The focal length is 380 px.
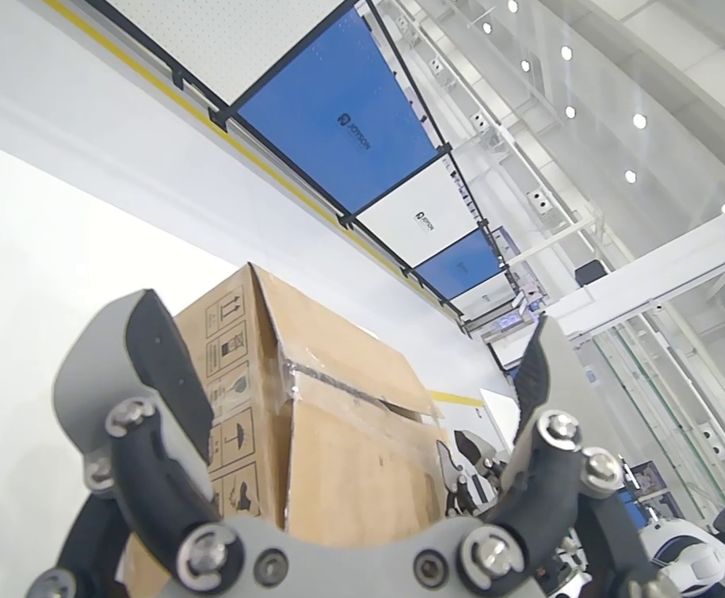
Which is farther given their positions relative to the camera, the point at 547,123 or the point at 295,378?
the point at 547,123

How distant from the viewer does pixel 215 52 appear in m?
2.067

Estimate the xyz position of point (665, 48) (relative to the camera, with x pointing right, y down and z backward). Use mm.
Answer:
(5489, -4552, -6561)

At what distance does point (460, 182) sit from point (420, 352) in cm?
171.9

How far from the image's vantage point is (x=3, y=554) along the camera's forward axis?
0.220 meters

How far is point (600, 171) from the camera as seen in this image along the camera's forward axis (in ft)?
26.546

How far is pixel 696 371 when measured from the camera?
8.076 meters

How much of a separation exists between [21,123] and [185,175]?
2.366 feet

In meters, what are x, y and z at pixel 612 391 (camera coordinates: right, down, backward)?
(5.582, 2.072, -8.415)

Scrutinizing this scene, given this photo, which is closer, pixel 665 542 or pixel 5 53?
pixel 5 53

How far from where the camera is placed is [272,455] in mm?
248

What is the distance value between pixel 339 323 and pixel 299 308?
7.8cm

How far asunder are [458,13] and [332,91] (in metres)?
7.001

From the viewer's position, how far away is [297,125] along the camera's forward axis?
262.8cm

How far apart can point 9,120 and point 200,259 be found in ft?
3.893

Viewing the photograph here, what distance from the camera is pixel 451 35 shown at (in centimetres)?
766.6

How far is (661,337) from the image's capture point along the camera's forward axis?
8.227 metres

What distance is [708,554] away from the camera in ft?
4.436

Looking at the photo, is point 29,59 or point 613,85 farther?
point 613,85

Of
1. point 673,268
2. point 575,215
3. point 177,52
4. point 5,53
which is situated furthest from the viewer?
point 575,215

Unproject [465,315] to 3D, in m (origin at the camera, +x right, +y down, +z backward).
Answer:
(1.880, 0.302, -6.951)

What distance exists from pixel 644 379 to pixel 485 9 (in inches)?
335.71

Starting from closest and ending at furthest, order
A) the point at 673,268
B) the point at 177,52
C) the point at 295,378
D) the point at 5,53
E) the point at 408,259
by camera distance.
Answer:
the point at 295,378, the point at 5,53, the point at 177,52, the point at 408,259, the point at 673,268
